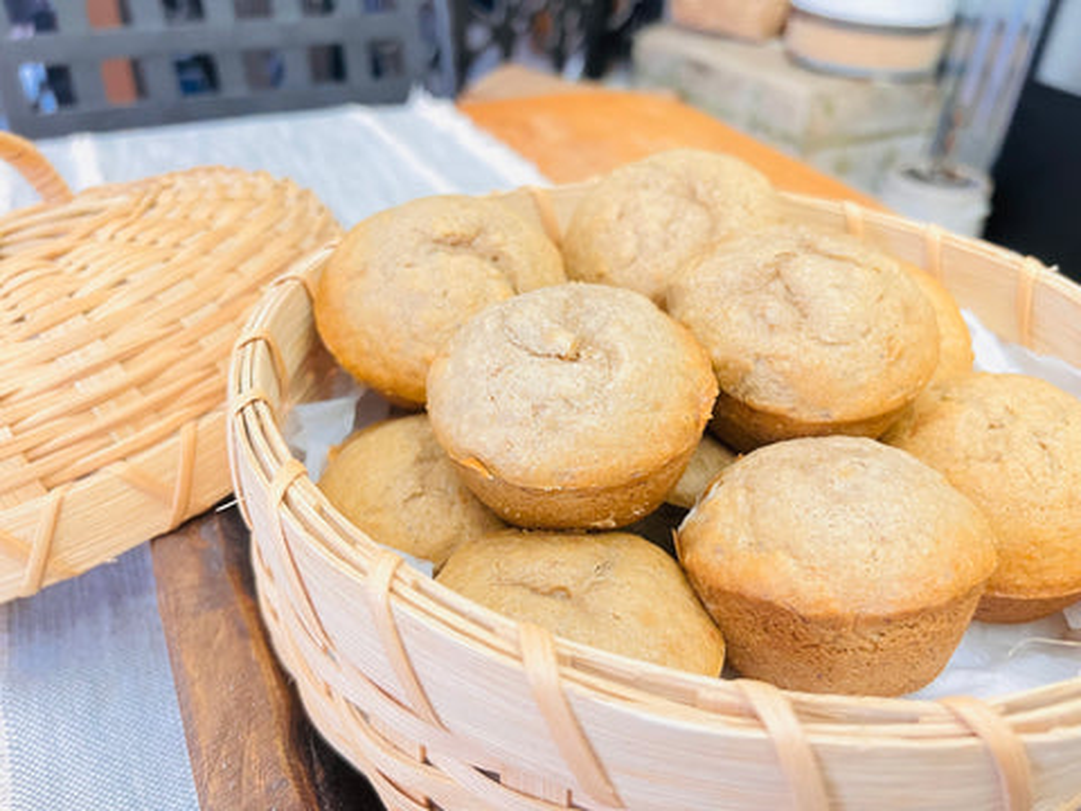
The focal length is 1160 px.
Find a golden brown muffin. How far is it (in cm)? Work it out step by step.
Location: (836, 566)
Opposite edges: (676, 537), (980, 591)
Size in pixels = √((980 - 676)² + (591 - 537)²) = 309 px
Real size ≈ 7.0 cm
Depth = focal length · real size / size in pixels = 1160 · 7.0 / 309 = 26.3 cm
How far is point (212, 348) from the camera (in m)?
0.339
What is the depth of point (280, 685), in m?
0.307
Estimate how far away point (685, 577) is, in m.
0.282
